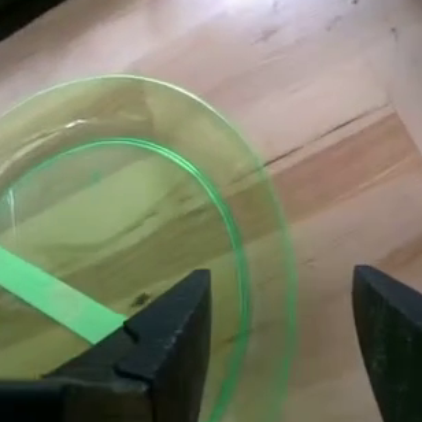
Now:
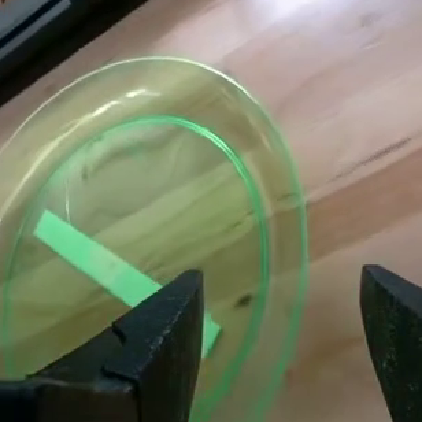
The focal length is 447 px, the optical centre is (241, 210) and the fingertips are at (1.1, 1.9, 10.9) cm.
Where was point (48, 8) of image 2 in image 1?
out of view
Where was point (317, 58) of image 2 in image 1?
[222, 68]
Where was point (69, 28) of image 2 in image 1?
out of view
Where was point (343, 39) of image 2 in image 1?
[246, 51]
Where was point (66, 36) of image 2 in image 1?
out of view
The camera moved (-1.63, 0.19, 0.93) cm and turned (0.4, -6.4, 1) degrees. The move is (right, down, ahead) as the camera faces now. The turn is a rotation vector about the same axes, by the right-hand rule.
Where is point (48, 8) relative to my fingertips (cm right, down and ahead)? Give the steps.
Same point in image 1: out of view, so can't triangulate
Depth by eye ≈ 20.5 cm
Right of the camera ≈ -9.0 cm
Down from the camera ≈ -9.4 cm
From the fingertips = (right, down, depth) − fingertips = (-9.0, -9.4, 20.5) − (1.1, 1.9, 10.9) = (-10.1, -11.3, 9.6) cm
Would the fingertips close on that exact spot? no
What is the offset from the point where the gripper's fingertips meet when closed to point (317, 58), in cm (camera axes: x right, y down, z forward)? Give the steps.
Same point in image 1: (222, 68)
Lens distortion: small
Corrected for the turn = (222, 68) rotated by (-0.4, 6.4, -1) degrees = (270, 71)
Disparity in x = 270 − 317 = -47 px
Pixels from centre = 270 − 241 = 29 px
Depth = (focal length × move right − pixels from centre × move ahead) / disparity = (447 × (-1.63) − 29 × 0.93) / (-47) = (-728.61 − 26.97) / (-47) = -755.58 / (-47) = 16.1 cm
Right of the camera = (x − centre x) × depth / focal length = (317 − 241) × 16.1 / 447 = 2.7 cm
Down from the camera = (y − centre y) × depth / focal length = (58 − 210) × 16.1 / 447 = -5.5 cm
From the fingertips = (right, down, depth) − fingertips = (2.7, -5.5, 16.1) − (1.1, 1.9, 10.9) = (1.6, -7.4, 5.2) cm
Would the fingertips close on that exact spot? no
